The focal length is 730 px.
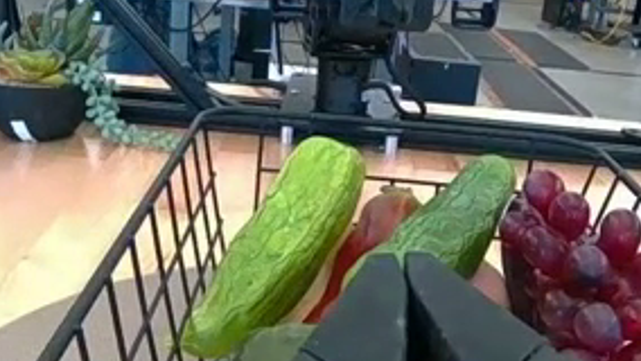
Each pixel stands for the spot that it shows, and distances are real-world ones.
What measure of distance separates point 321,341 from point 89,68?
2.347 ft

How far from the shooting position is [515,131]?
0.803m

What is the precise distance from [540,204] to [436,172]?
42.4cm

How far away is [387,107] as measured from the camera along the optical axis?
0.836 m

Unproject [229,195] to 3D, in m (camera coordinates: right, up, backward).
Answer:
(-0.076, -0.012, -0.618)

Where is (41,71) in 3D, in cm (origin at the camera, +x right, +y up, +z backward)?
(-27.1, 10.7, -71.4)

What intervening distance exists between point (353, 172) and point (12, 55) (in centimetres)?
49.1

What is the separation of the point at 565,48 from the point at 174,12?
366.7 cm

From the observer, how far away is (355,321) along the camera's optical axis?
3.14 inches

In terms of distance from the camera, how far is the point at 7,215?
0.551m

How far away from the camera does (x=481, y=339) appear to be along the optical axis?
0.076m

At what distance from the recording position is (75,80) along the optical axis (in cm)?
72.6

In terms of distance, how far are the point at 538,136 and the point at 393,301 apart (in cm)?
72.4

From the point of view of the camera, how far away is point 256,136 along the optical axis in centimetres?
77.6

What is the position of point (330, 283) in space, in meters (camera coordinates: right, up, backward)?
(0.005, -0.047, -0.336)

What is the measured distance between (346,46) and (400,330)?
71.3cm

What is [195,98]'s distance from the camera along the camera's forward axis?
0.814 meters

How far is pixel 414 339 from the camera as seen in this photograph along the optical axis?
89 mm
